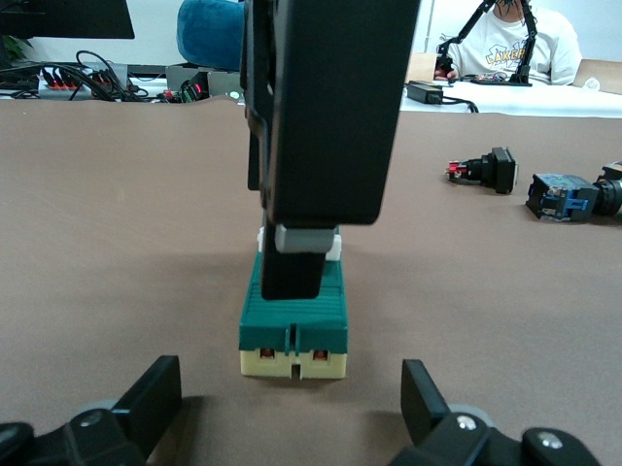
Which is farther from the spot the photo was taken from, the surface at (495, 125) or the switch at pixel (293, 325)?
Answer: The surface at (495, 125) is deeper.
How distant is the switch at pixel (293, 325) from the surface at (495, 125)?
Answer: About 63.6 cm, straight-line.
Depth of the surface at (298, 249) from the viewer?
Answer: The surface at (298, 249) sits about 11.4 cm away.
Is the surface at (539, 212) out past 20 cm from the camera? Reply YES or NO.
Answer: YES
Depth of the surface at (578, 79) from the viewer?
Answer: About 140.8 cm.
Let me know the depth of the surface at (548, 364).
Answer: Around 17.0 cm.
How far is the surface at (120, 444) from the surface at (548, 364)?
Answer: roughly 17.4 cm
distance from camera to the surface at (120, 444)?
Answer: 9.1 cm, roughly.
